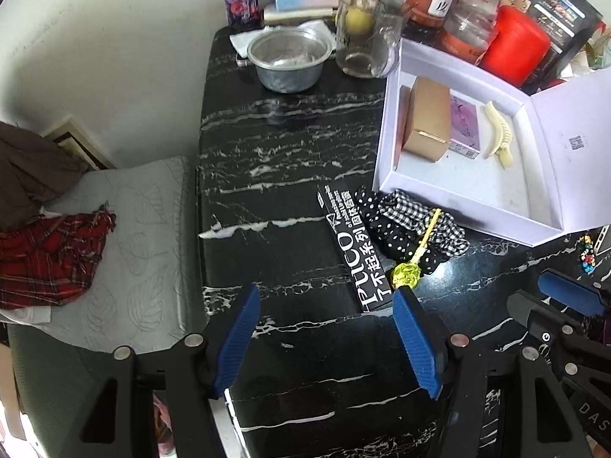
Which is closer: the metal bowl @ [289, 59], the long black PUCO box @ [355, 248]?
long black PUCO box
Actual length of the long black PUCO box @ [355, 248], please. Give it in inches.
4.4
Tell me if the long black PUCO box @ [355, 248] would slide into a 2.3 in opening without touching the sides.
yes
How long would a straight line from the yellow-green lollipop @ [406, 275] to the open lavender box @ [473, 188] be in inches?
5.7
